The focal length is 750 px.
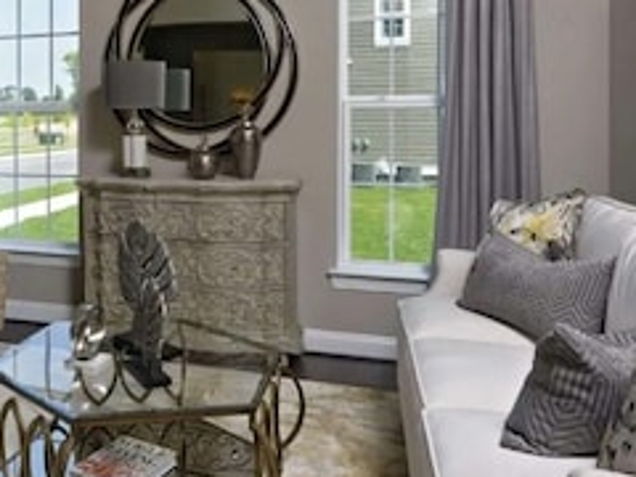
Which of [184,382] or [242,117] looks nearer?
[184,382]

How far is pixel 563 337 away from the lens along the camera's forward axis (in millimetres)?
1852

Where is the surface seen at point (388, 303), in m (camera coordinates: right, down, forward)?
(0.32, 0.33, 4.17)

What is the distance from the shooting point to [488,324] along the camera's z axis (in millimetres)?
2957

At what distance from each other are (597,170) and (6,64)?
10.7 ft

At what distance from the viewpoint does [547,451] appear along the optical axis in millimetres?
1824

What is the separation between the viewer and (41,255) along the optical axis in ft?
14.3

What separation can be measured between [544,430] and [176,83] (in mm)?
2801

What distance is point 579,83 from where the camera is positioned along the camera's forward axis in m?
3.94

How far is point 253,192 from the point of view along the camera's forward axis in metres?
3.84

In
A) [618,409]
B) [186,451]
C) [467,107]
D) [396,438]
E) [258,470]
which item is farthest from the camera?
[467,107]

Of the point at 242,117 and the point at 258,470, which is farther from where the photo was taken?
the point at 242,117

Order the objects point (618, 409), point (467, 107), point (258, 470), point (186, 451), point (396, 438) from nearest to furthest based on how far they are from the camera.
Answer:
point (618, 409), point (258, 470), point (186, 451), point (396, 438), point (467, 107)

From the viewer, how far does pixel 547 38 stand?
392 centimetres

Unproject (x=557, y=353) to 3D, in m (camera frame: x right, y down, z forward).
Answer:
(0.48, 0.24, 1.85)

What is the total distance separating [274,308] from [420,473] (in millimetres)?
1951

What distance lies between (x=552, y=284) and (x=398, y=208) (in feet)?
4.93

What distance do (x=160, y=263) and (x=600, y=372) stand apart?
1265 millimetres

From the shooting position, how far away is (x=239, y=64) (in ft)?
13.3

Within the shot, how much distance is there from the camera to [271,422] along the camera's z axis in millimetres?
2244

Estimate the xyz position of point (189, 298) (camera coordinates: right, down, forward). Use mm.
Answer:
(-676, 310, 3877)

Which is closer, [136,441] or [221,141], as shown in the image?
[136,441]

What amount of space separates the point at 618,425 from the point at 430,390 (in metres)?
0.79
